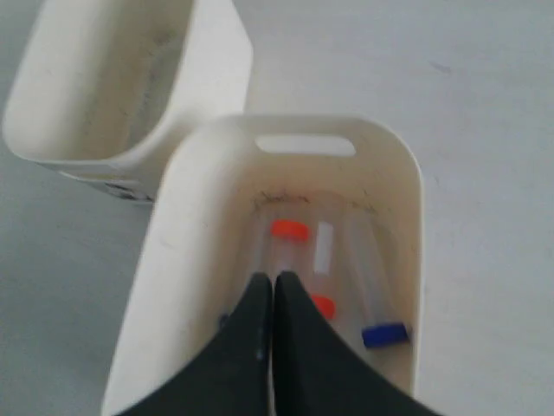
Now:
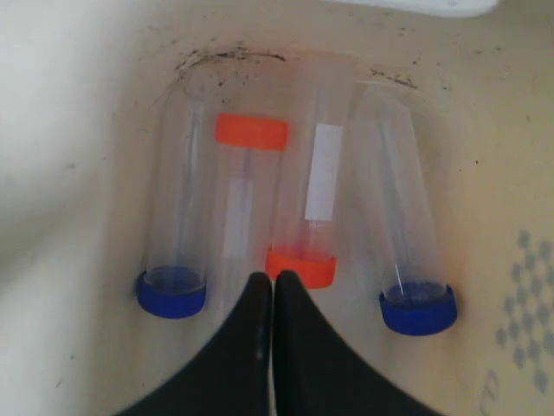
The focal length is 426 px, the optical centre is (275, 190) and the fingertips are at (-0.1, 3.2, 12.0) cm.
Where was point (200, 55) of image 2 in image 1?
[266, 196]
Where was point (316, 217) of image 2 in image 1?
[319, 270]
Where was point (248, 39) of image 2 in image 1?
[288, 186]
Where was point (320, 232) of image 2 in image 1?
[323, 281]
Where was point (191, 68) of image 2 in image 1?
[262, 205]
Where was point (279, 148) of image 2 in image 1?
[302, 238]
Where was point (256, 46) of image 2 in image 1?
[293, 192]
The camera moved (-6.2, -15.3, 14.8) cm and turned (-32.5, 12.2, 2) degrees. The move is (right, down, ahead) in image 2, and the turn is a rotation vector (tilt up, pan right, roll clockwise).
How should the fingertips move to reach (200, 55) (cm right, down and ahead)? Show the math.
In image 1: (266, 196)
Lens distortion: small
Corrected for the turn = (266, 196) rotated by (32.5, -12.2, -2) degrees = (156, -76)
Disparity in y = -76 - 55 = -131 px
Pixels from centre = -76 - 190 = -266 px
Depth = (focal length · move down - pixels from centre · move ahead) / disparity = (426 · (-15.3) - (-266) · 14.8) / (-131) = (-6517.8 - (-3936.8)) / (-131) = -2581 / (-131) = 19.7 cm
Right of the camera = (x - centre x) · depth / focal length = (200 - 275) · 19.7 / 426 = -3.5 cm
Down from the camera = (y - centre y) · depth / focal length = (55 - 190) · 19.7 / 426 = -6.2 cm
From the fingertips = (right, down, depth) - fingertips = (-3.5, -6.2, 19.7) - (-0.1, 3.2, 12.0) = (-3.4, -9.4, 7.7) cm
If I closed now, would that point be between the fingertips? no
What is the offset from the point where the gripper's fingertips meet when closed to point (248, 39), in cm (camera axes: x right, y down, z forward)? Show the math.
In image 1: (288, 186)
Lens distortion: small
Corrected for the turn = (288, 186) rotated by (32.5, -12.2, -2) degrees = (182, -90)
Disparity in y = -90 - 39 = -129 px
Pixels from centre = -90 - 190 = -280 px
Depth = (focal length · move down - pixels from centre · move ahead) / disparity = (426 · (-15.3) - (-280) · 14.8) / (-129) = (-6517.8 - (-4144)) / (-129) = -2373.8 / (-129) = 18.4 cm
Right of the camera = (x - centre x) · depth / focal length = (248 - 275) · 18.4 / 426 = -1.2 cm
Down from the camera = (y - centre y) · depth / focal length = (39 - 190) · 18.4 / 426 = -6.5 cm
From the fingertips = (right, down, depth) - fingertips = (-1.2, -6.5, 18.4) - (-0.1, 3.2, 12.0) = (-1.1, -9.7, 6.4) cm
If I closed now, would that point be between the fingertips? no
